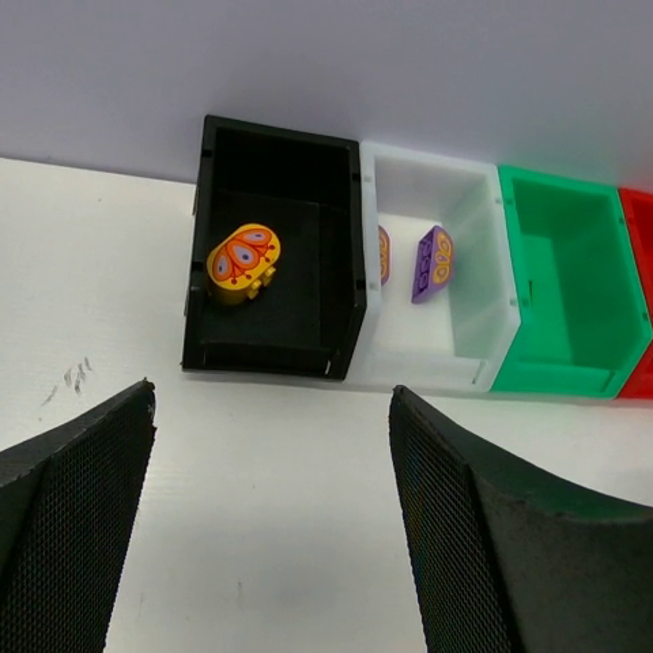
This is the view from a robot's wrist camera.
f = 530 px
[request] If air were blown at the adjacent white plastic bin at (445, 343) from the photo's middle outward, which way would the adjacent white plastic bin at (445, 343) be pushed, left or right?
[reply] Right
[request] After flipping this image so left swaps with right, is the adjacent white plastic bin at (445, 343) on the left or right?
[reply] Left
